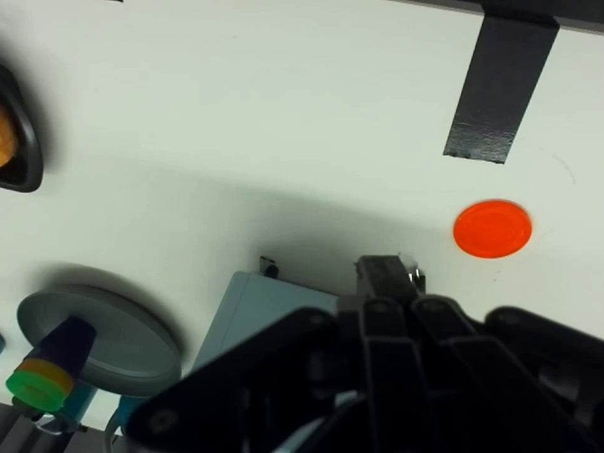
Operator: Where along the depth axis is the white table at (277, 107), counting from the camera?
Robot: 39.6cm
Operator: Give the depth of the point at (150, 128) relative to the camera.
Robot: 43.5cm
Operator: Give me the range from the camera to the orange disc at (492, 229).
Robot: 43.2cm
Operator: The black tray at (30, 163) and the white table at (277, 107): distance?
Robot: 26.2cm
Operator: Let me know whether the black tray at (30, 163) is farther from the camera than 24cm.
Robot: yes
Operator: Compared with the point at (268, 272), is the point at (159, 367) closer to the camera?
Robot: no
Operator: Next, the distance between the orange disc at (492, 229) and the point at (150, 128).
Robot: 33.4cm
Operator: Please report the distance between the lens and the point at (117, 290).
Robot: 61.8cm
